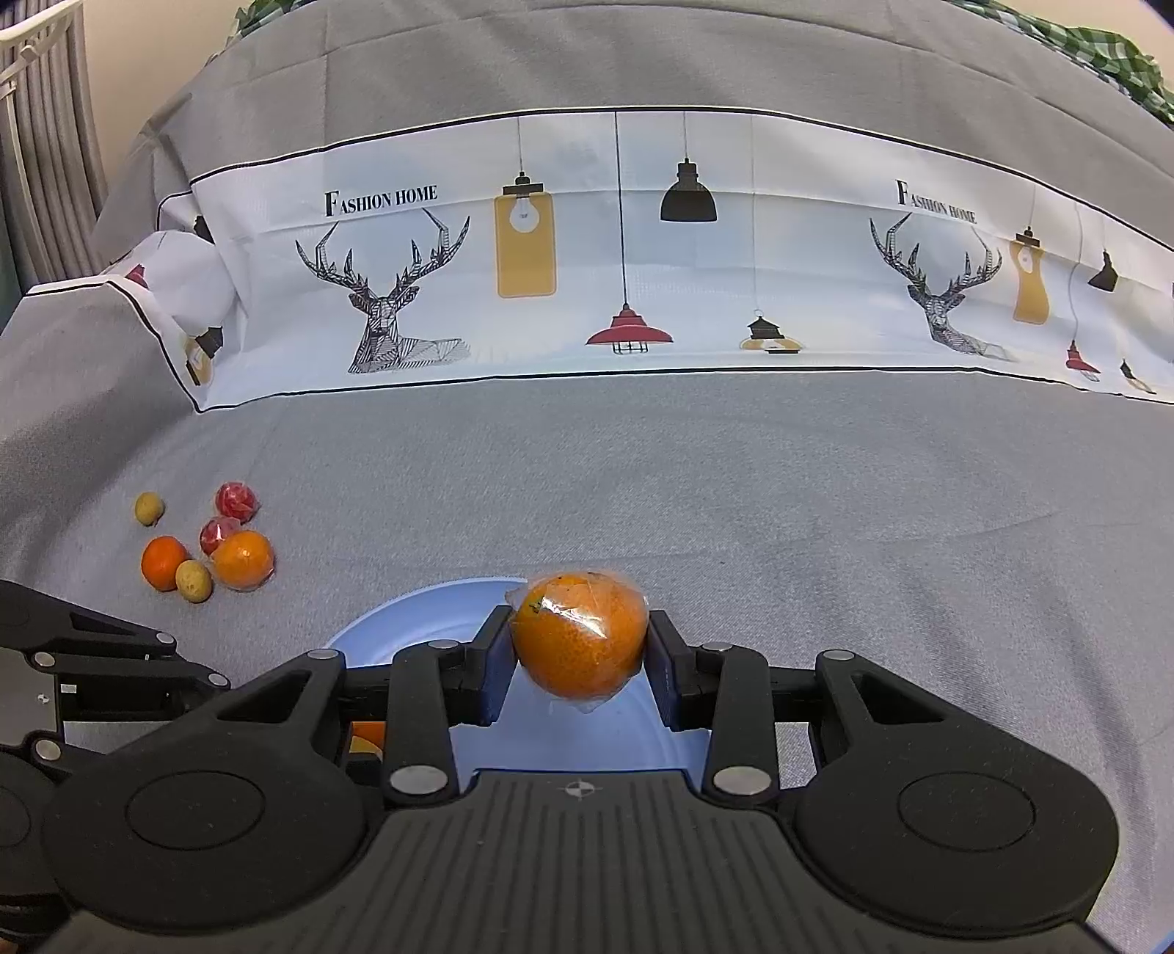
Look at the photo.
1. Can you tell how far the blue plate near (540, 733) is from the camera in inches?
9.2 inches
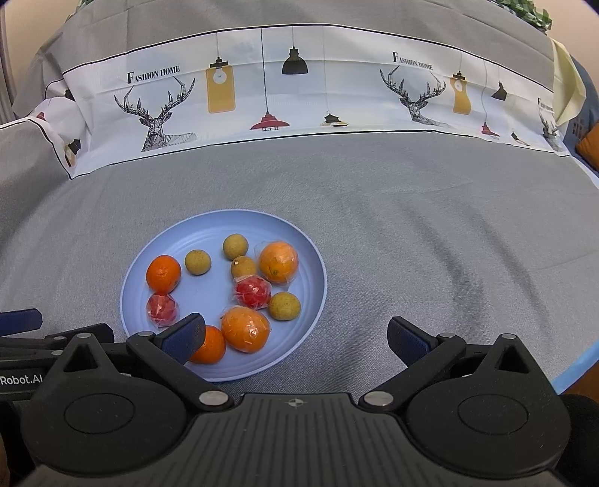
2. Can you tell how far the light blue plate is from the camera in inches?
10.3 inches
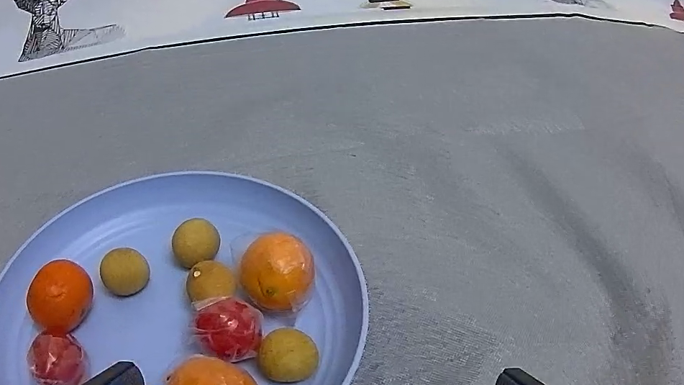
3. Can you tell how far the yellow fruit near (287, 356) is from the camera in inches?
9.4 inches
